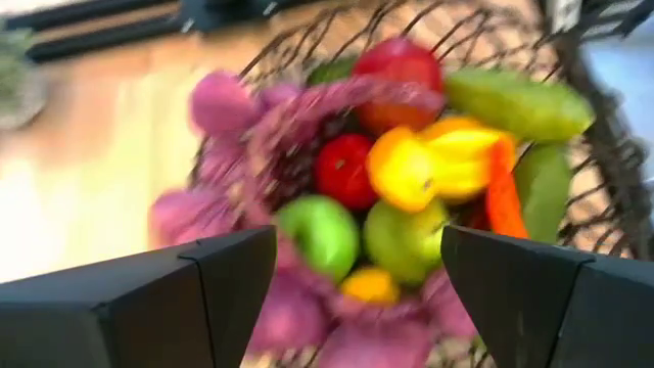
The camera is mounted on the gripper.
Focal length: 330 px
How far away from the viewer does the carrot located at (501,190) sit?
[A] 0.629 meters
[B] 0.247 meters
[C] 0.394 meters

B

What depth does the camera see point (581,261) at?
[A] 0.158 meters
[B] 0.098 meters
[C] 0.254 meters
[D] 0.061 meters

D

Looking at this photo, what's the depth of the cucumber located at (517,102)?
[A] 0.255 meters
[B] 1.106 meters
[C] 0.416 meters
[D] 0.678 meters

A

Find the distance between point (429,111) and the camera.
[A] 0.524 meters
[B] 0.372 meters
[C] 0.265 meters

C

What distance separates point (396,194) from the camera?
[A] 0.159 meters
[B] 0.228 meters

B

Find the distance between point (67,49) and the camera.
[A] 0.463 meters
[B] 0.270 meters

A

